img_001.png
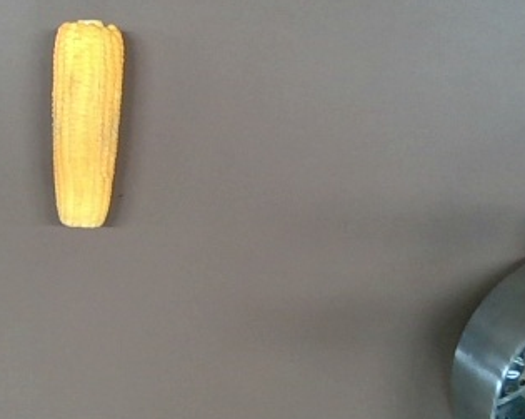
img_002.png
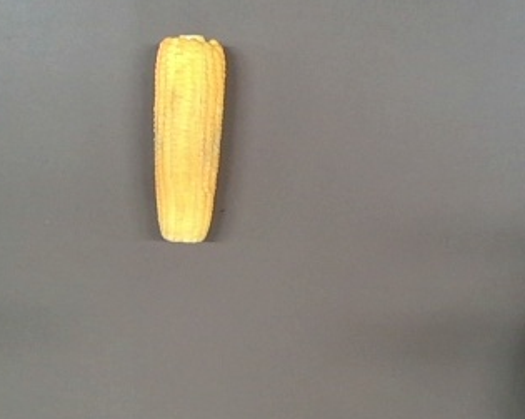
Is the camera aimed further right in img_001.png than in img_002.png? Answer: Yes
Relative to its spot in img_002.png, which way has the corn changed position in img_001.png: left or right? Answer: Left
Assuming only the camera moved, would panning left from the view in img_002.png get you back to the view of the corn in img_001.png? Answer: No
